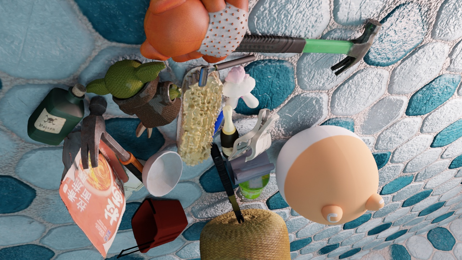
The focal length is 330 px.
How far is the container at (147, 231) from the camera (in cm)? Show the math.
Edge pixels: (118, 255), (187, 225)
Physical size across the line of sight ≈ 21.7 cm
Size in pixels = √((187 - 118)² + (255 - 225)²) = 75 px
Depth = focal length · physical size / size in pixels = 330 · 21.7 / 75 = 95.5 cm
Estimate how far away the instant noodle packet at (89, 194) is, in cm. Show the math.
Edge pixels: (75, 131), (105, 257)
Physical size across the line of sight ≈ 24.7 cm
Size in pixels = √((105 - 75)² + (257 - 131)²) = 130 px
Depth = focal length · physical size / size in pixels = 330 · 24.7 / 130 = 62.7 cm
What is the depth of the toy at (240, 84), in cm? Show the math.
Edge pixels: (234, 66), (233, 109)
Physical size across the line of sight ≈ 9.1 cm
Size in pixels = √((234 - 233)² + (109 - 66)²) = 43 px
Depth = focal length · physical size / size in pixels = 330 · 9.1 / 43 = 69.8 cm
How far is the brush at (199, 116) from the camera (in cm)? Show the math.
Edge pixels: (200, 66), (188, 165)
Physical size across the line of sight ≈ 21.9 cm
Size in pixels = √((200 - 188)² + (165 - 66)²) = 100 px
Depth = focal length · physical size / size in pixels = 330 · 21.9 / 100 = 72.3 cm
